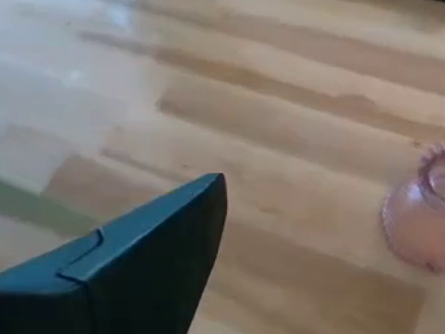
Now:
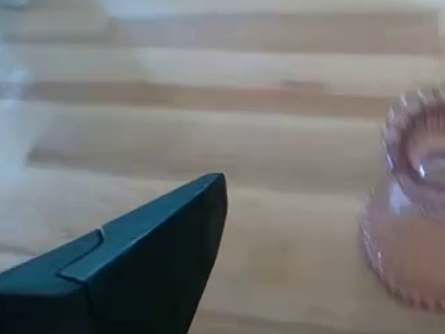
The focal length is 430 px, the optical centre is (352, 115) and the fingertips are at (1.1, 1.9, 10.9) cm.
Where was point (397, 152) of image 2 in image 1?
[422, 172]
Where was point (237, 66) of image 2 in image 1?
[314, 72]
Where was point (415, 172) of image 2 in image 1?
[429, 184]
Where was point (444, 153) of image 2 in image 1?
out of view
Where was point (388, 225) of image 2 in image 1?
[403, 208]
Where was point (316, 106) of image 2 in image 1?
[366, 116]
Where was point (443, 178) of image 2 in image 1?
[443, 191]
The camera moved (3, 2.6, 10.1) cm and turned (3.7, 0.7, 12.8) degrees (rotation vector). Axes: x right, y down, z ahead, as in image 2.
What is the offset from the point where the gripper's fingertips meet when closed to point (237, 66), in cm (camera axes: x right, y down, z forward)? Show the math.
Match in image 1: (314, 72)
Lens distortion: small
Without the rotation = (314, 72) rotated by (-3.7, -0.7, -12.8) degrees = (303, 110)
Shift in x = 303 - 237 = 66 px
Pixels from centre = 303 - 352 = -49 px
Depth = (focal length · move right - pixels from centre · move ahead) / shift = (430 · 3 - (-49) · 10.1) / 66 = (1290 - (-494.9)) / 66 = 1784.9 / 66 = 27.0 cm
Right of the camera = (x - centre x) · depth / focal length = (237 - 352) · 27.0 / 430 = -7.2 cm
Down from the camera = (y - centre y) · depth / focal length = (66 - 115) · 27.0 / 430 = -3.1 cm
Offset = (right, down, depth) - fingertips = (-7.2, -3.1, 27.0) - (1.1, 1.9, 10.9) = (-8.3, -5.0, 16.1) cm
Between the fingers? no
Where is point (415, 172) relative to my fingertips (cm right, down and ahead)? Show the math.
Match in image 1: (429, 184)
Lens distortion: small, but there's too little parallax to triangulate reliably
Estimated depth ≈ 13.1 cm
Right of the camera = (x - centre x) · depth / focal length = (415 - 352) · 13.1 / 430 = 1.9 cm
Down from the camera = (y - centre y) · depth / focal length = (172 - 115) · 13.1 / 430 = 1.7 cm
Offset = (right, down, depth) - fingertips = (1.9, 1.7, 13.1) - (1.1, 1.9, 10.9) = (0.8, -0.2, 2.2) cm
Between the fingers? no
